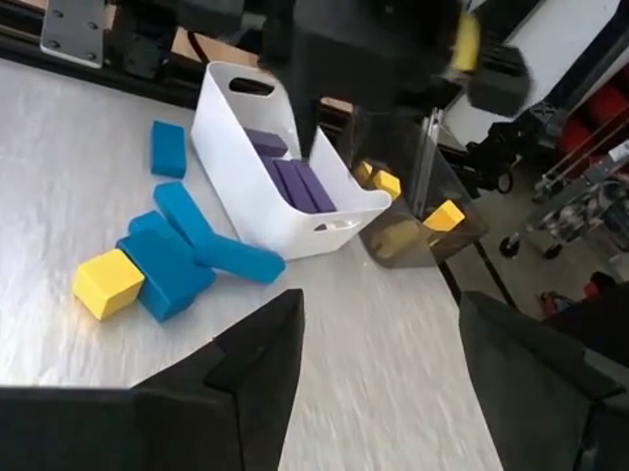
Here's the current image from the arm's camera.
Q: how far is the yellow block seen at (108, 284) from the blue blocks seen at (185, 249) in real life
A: 69 millimeters
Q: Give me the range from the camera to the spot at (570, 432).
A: 60 millimeters
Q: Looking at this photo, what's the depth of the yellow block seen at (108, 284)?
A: 281 millimeters
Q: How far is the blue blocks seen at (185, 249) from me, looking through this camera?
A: 338 millimeters
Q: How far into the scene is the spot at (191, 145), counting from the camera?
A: 445 millimeters
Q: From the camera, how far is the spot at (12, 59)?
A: 392 millimeters
